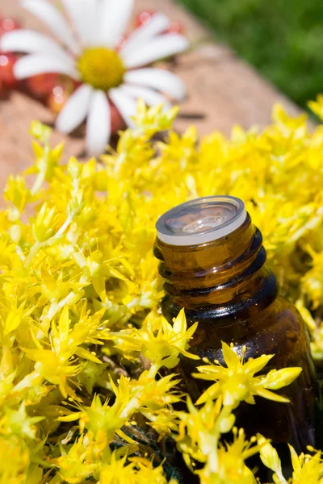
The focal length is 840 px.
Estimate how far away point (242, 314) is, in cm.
13.2
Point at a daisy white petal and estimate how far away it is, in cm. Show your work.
Location: (156, 50)
Endpoints: (123, 61), (186, 39)
Size in pixels = √((186 - 123)² + (61 - 39)²) = 67 px
Physical size ≈ 1.9 cm
Distance from the camera = focal length × physical size / size in pixels = 840 × 1.9 / 67 = 23.8 cm
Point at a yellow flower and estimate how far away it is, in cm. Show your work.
Location: (243, 379)
Endpoints: (193, 375), (294, 379)
Size in pixels = √((294 - 193)² + (379 - 375)²) = 101 px
Physical size ≈ 1.4 cm
Distance from the camera = focal length × physical size / size in pixels = 840 × 1.4 / 101 = 11.6 cm
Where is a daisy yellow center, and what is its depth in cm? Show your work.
Location: (101, 68)
Endpoints: (80, 56), (122, 79)
Size in pixels = √((122 - 80)² + (79 - 56)²) = 48 px
Physical size ≈ 1.3 cm
Distance from the camera = focal length × physical size / size in pixels = 840 × 1.3 / 48 = 22.8 cm
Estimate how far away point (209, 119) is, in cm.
25.6
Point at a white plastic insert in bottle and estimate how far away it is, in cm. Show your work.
Location: (201, 220)
Endpoints: (157, 232), (245, 209)
Size in pixels = √((245 - 157)² + (232 - 209)²) = 91 px
Physical size ≈ 1.5 cm
Distance from the camera = focal length × physical size / size in pixels = 840 × 1.5 / 91 = 13.8 cm
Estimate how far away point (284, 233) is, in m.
0.151
